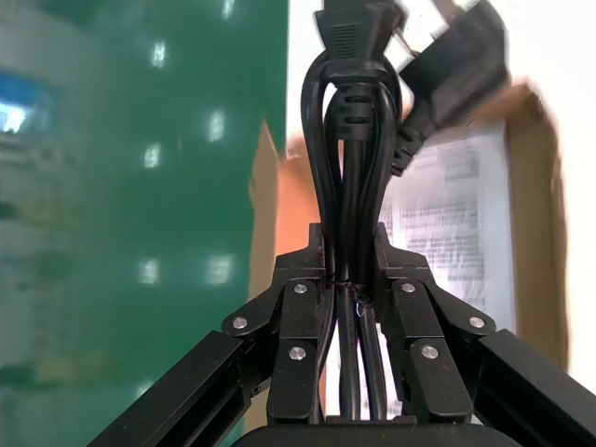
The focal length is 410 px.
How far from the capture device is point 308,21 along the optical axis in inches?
13.64

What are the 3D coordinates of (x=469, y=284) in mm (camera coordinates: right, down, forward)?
(109, 39, 249)

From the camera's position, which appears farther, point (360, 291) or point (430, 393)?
point (360, 291)

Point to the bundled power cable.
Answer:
(355, 169)

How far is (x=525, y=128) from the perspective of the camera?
8.85 inches

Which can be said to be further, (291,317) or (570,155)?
(570,155)

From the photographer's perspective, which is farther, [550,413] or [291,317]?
[291,317]

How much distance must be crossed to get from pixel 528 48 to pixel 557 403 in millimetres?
219

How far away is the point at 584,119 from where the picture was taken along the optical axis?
20.5 cm

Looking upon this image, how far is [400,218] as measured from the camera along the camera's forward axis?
0.932 feet

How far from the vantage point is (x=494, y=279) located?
23.8 cm

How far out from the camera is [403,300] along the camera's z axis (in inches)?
4.39

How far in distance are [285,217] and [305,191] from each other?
0.090 feet

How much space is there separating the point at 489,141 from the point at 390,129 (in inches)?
5.52

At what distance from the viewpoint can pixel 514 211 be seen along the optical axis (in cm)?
22.9

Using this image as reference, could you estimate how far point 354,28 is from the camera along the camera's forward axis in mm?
122

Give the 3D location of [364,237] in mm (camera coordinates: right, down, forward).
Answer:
(24, 5, 146)

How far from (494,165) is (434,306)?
0.162 meters
